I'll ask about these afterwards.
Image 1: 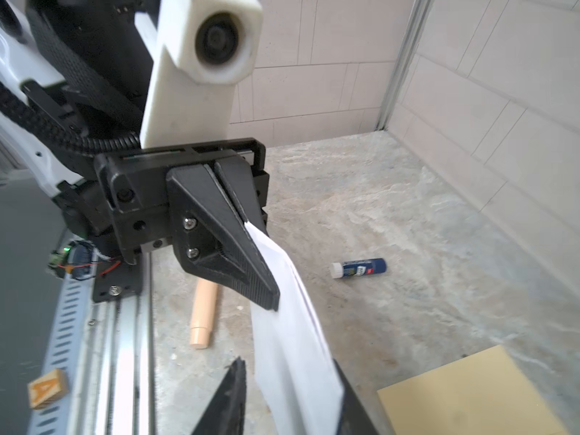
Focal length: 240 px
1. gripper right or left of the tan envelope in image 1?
left
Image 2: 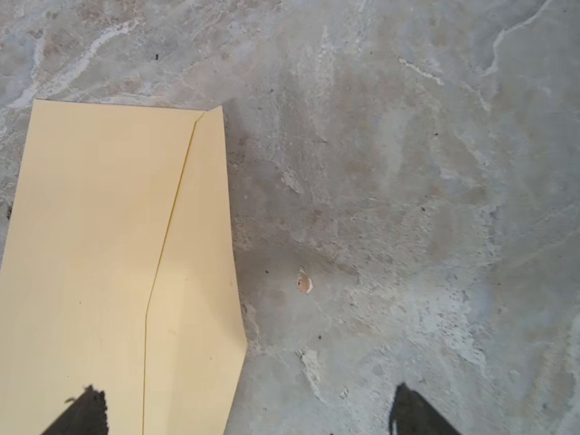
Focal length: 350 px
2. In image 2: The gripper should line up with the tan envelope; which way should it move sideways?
left
